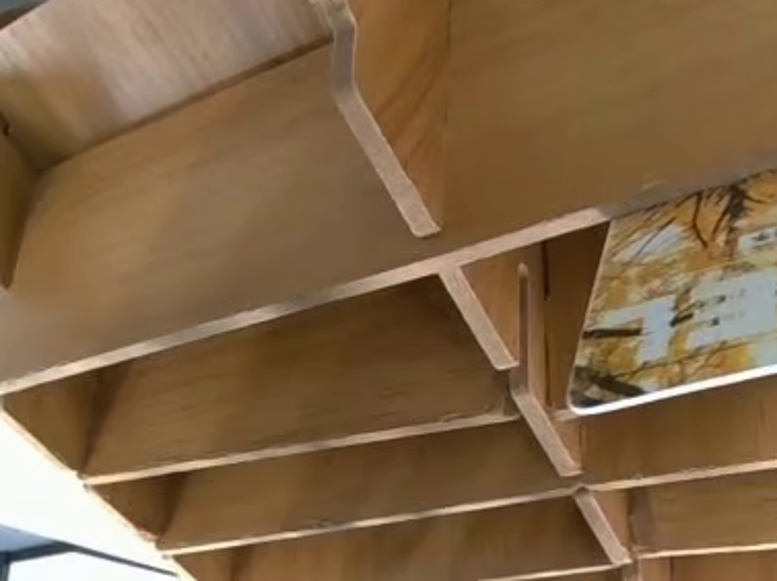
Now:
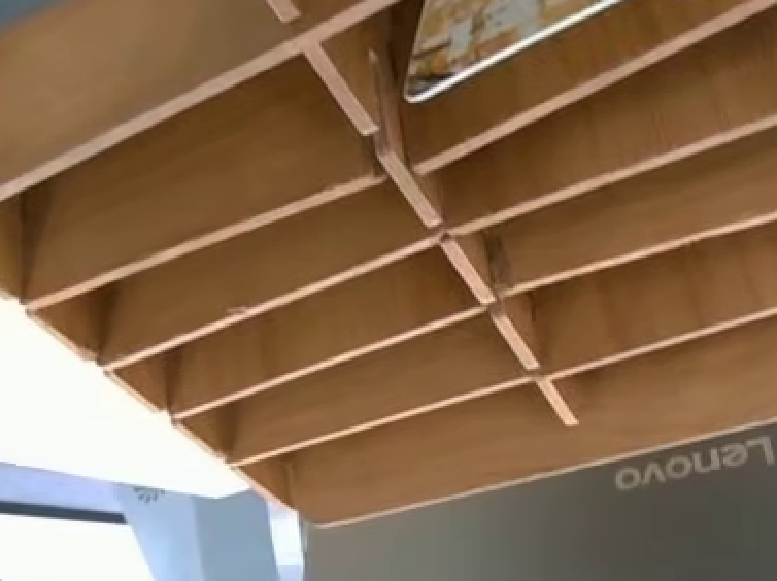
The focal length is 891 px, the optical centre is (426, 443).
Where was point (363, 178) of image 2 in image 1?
[490, 413]
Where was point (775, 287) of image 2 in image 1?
out of view
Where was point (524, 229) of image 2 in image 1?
[680, 487]
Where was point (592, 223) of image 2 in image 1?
[769, 496]
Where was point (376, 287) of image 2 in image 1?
[487, 517]
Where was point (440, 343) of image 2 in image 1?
out of view
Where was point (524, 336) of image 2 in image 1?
out of view
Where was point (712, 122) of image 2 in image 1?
out of view
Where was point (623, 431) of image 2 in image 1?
out of view
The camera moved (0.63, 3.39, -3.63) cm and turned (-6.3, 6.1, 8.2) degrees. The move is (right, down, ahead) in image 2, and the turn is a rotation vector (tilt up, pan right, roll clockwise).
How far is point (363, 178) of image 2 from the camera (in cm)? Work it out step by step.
Same point in image 1: (490, 413)
Lens distortion: small
Corrected for the turn = (490, 413) rotated by (6.3, -6.1, -8.2) degrees = (383, 312)
Shift in y = 312 − 178 = 134 px
Pixels from centre = 312 − 443 = -131 px
Depth = (focal length × move down − pixels from centre × move ahead) ÷ shift = (891 × 3.39 − (-131) × (-3.63)) ÷ 134 = (3020.49 − 475.53) ÷ 134 = 2544.96 ÷ 134 = 19.0 cm
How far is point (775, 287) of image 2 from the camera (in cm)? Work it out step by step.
Same point in image 1: out of view, so can't triangulate
Depth ≈ 20.6 cm
